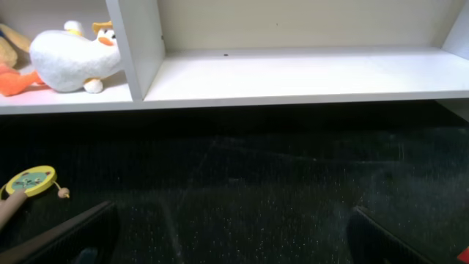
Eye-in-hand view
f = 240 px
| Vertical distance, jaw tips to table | 5.9 inches. |
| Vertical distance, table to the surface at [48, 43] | 6.0 inches. |
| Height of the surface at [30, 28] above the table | 5.7 inches. |
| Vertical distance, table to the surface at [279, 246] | 0.0 inches. |
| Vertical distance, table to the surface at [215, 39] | 4.4 inches. |
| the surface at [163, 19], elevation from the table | 5.8 inches. |
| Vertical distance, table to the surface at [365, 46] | 3.7 inches. |
